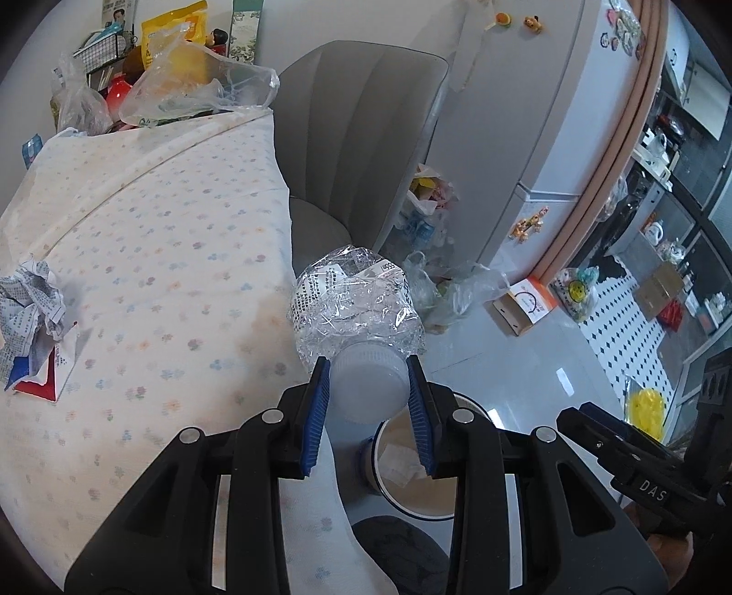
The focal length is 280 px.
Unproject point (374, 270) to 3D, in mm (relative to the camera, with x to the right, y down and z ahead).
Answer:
(5, -13, 162)

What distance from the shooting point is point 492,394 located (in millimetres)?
933

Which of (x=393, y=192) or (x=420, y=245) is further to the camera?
(x=420, y=245)

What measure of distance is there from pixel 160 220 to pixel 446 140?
108.6 cm

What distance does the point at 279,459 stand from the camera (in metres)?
0.06

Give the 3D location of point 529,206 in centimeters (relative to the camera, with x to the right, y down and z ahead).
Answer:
(53.9, -28.5, 78.4)

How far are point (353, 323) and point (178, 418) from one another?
109 mm

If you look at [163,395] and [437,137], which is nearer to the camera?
[163,395]

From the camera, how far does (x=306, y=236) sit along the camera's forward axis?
2.124 feet

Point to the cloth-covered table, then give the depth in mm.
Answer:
[151, 238], 188 mm

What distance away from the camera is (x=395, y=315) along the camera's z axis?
5.45 inches

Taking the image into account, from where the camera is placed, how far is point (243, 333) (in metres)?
0.15

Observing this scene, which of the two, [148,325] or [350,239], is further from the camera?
[350,239]

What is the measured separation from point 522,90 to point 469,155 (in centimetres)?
34.4

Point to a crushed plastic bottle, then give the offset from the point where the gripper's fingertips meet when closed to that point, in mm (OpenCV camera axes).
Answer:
[354,300], offset (-5, -31, 9)

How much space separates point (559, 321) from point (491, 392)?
0.65m

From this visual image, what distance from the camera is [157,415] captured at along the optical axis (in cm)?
11.2

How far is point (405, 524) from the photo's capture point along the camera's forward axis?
0.920 feet

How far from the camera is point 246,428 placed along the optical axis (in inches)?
2.70
